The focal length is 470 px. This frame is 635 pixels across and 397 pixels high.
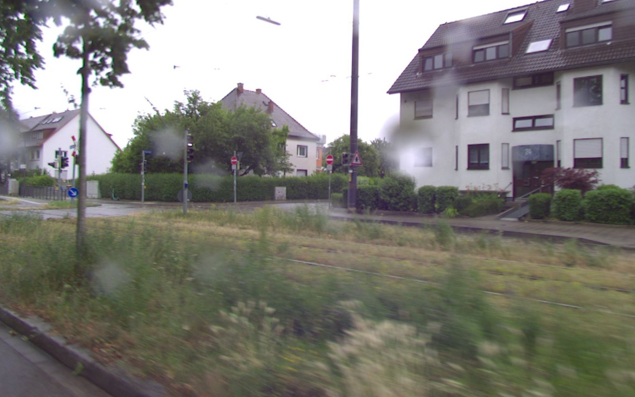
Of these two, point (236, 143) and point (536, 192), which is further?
point (236, 143)

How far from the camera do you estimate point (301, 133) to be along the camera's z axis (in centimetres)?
5761

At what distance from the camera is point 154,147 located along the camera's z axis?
38.5m

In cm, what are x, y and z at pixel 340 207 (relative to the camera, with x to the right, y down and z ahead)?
(128, 48, 2581)

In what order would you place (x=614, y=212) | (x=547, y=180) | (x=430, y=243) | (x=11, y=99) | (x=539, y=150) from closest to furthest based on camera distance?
(x=430, y=243), (x=11, y=99), (x=614, y=212), (x=547, y=180), (x=539, y=150)

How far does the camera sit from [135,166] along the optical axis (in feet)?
131

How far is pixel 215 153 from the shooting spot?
37.6 meters

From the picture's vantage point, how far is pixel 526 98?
22960 millimetres

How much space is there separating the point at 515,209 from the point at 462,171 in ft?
15.6

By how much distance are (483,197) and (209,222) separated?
13584 millimetres

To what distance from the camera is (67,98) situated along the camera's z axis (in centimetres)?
618

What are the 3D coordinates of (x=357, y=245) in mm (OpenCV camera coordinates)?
(937, 1069, 11061)

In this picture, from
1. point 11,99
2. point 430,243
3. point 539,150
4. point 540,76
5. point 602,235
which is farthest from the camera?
point 540,76

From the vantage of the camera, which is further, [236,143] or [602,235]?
[236,143]

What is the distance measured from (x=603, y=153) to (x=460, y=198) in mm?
6619

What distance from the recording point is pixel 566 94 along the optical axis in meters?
21.2

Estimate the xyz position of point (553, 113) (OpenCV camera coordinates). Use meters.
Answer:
(11.42, -4.01, 22.20)

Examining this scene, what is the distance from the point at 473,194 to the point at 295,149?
108 feet

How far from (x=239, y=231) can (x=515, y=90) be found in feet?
54.5

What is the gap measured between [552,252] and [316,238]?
5673 millimetres

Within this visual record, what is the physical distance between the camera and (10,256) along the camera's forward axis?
7684 millimetres

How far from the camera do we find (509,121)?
76.9ft

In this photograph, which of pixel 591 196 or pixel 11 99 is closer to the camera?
pixel 11 99
